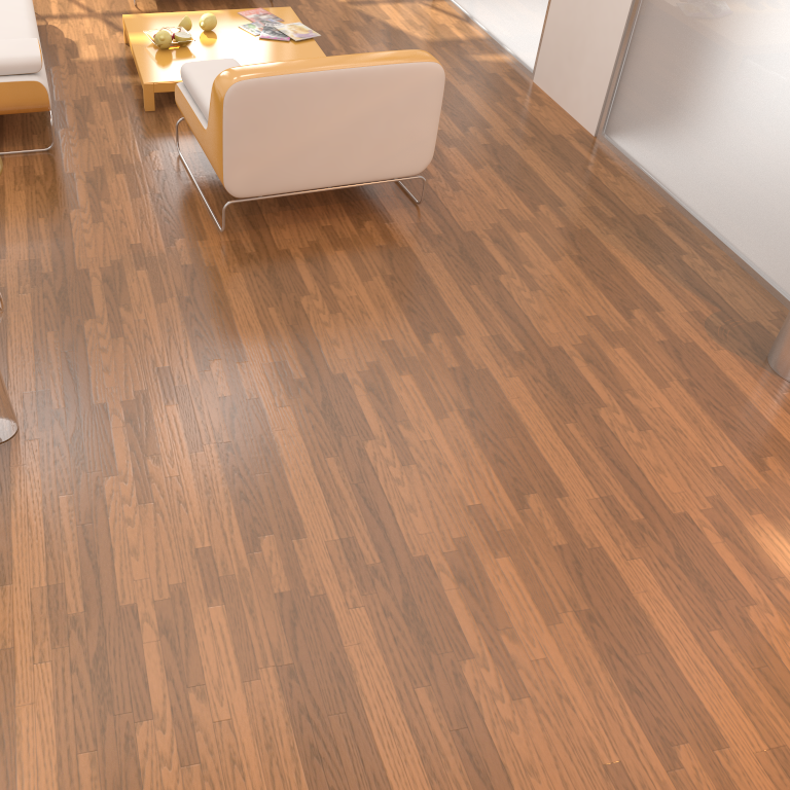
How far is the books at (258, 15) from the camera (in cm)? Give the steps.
Endpoints: (238, 13), (282, 19)
Real size ≈ 25.8 cm
Size in pixels = √((282 - 238)² + (19 - 13)²) = 44 px
Focal length ≈ 910 px
Distance = focal length · real size / size in pixels = 910 · 25.8 / 44 = 533.6 cm
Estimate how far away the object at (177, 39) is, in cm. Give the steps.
Endpoints: (148, 37), (193, 36)
Real size ≈ 24.2 cm
Size in pixels = √((193 - 148)² + (37 - 36)²) = 45 px
Distance = focal length · real size / size in pixels = 910 · 24.2 / 45 = 489.4 cm
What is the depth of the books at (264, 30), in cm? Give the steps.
Endpoints: (238, 25), (289, 41)
Real size ≈ 29.9 cm
Size in pixels = √((289 - 238)² + (41 - 25)²) = 53 px
Distance = focal length · real size / size in pixels = 910 · 29.9 / 53 = 513.4 cm
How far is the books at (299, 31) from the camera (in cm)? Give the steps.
Endpoints: (272, 26), (320, 35)
Real size ≈ 27.0 cm
Size in pixels = √((320 - 272)² + (35 - 26)²) = 49 px
Distance = focal length · real size / size in pixels = 910 · 27.0 / 49 = 501.4 cm
